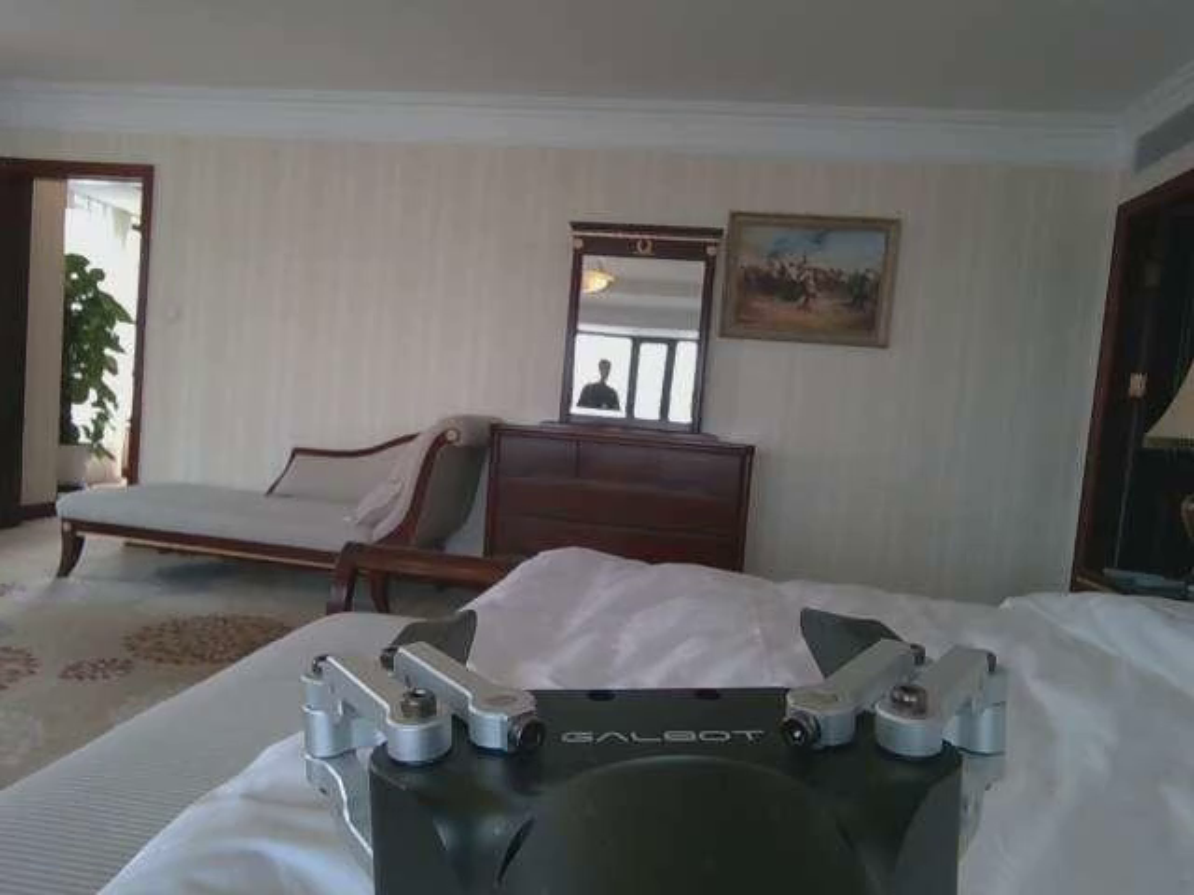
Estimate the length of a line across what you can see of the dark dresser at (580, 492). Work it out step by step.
True span ~ 111.5 cm
Edge pixels: (489, 488), (746, 502)
Span in pixels = sqrt((746 - 489)**2 + (502 - 488)**2) = 257 px
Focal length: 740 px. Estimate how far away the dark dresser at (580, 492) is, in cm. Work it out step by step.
Depth = focal length * true span / span in pixels = 740 * 111.5 / 257 = 321.1 cm
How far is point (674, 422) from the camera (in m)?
3.567
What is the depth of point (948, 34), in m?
2.727
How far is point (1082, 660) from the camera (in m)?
1.178
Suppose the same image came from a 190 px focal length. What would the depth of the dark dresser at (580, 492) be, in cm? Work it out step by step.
Depth = focal length * true span / span in pixels = 190 * 111.5 / 257 = 82.4 cm
